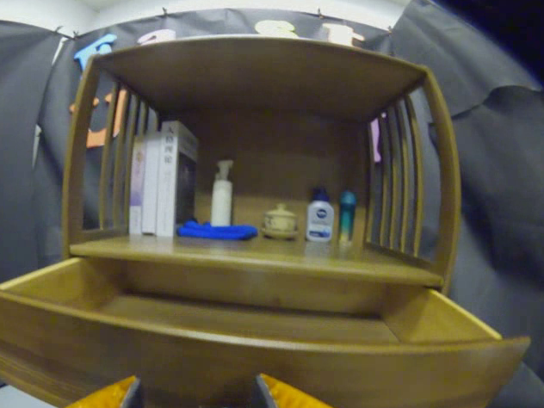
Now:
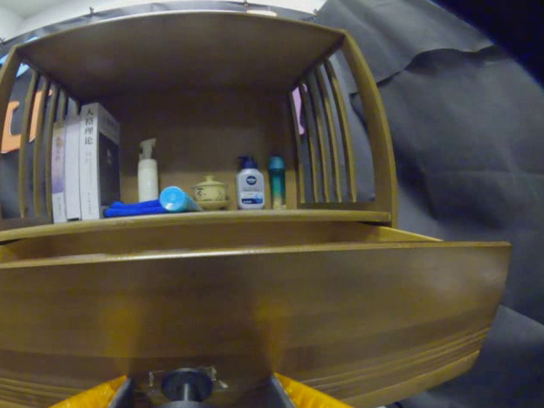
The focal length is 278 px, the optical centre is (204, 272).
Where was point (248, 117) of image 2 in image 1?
[326, 146]
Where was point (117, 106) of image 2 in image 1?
[198, 120]
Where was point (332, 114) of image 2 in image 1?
[408, 156]
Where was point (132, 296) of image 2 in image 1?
[190, 359]
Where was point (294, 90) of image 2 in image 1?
[373, 121]
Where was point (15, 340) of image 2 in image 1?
[89, 366]
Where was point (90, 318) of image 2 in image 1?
[156, 366]
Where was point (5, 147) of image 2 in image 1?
[89, 144]
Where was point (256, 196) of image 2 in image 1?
[324, 230]
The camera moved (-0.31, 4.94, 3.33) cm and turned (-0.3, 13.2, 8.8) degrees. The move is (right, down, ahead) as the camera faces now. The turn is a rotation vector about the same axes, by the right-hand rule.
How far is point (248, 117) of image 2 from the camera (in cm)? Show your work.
Match in image 1: (326, 146)
Lens distortion: too large to triangulate
Estimated depth ≈ 57.0 cm
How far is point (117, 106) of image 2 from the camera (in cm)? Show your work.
Match in image 1: (198, 120)
Lens distortion: too large to triangulate
Estimated depth ≈ 54.6 cm
